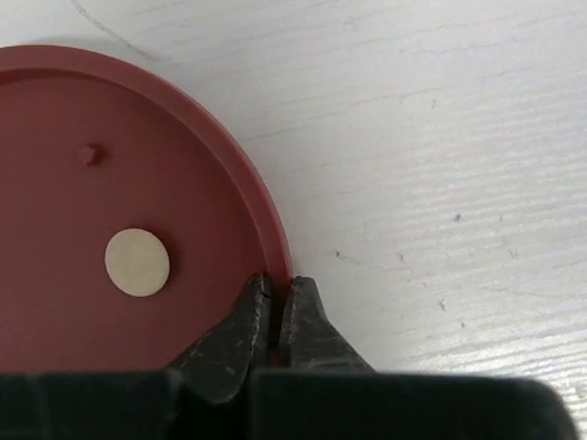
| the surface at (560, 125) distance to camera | 0.14 m. |
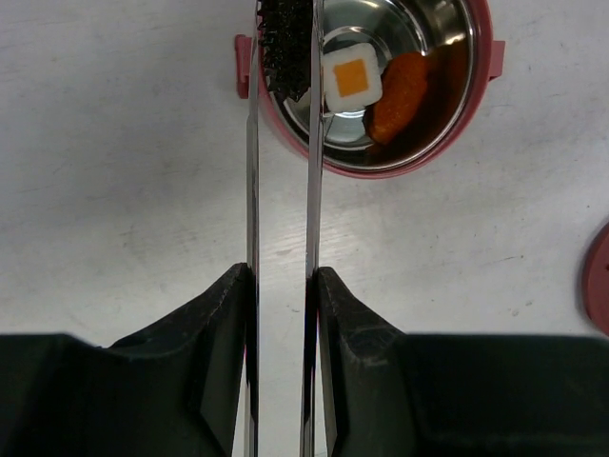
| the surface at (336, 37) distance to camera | 0.27 m. |
